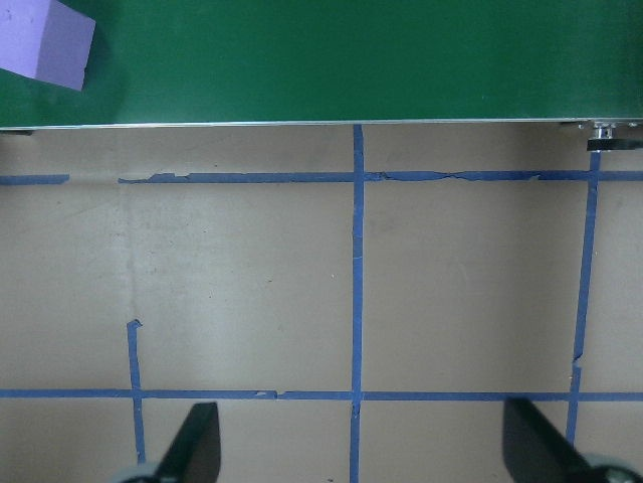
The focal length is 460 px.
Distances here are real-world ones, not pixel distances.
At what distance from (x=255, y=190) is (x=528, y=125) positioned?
0.285 m

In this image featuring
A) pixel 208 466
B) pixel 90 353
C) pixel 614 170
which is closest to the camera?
pixel 208 466

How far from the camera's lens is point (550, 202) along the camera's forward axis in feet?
1.569

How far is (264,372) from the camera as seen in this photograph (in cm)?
51.5

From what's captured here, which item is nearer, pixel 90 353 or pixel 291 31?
pixel 291 31

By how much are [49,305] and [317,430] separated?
12.88 inches

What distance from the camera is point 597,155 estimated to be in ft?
1.540

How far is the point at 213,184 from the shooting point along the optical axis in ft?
1.585

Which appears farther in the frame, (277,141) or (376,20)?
(277,141)

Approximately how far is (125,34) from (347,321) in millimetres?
343

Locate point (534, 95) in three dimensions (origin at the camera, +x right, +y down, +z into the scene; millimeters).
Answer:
(177, -123, 392)

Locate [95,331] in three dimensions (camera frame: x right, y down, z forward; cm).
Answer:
(-25.3, 10.0, 51.2)

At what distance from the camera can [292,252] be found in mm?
492

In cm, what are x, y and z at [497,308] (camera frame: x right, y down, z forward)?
(18.4, 7.2, 49.7)

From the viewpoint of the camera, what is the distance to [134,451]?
1.752ft

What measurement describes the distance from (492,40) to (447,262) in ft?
0.708

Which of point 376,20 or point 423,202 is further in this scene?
point 423,202

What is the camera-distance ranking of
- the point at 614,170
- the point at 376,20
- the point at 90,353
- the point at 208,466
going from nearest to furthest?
the point at 208,466
the point at 376,20
the point at 614,170
the point at 90,353

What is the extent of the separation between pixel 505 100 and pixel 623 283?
0.821 ft

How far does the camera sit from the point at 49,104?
0.400 metres

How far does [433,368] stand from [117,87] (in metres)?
0.418

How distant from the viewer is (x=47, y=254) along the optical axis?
1.637 feet

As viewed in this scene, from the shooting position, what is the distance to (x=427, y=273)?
1.616ft
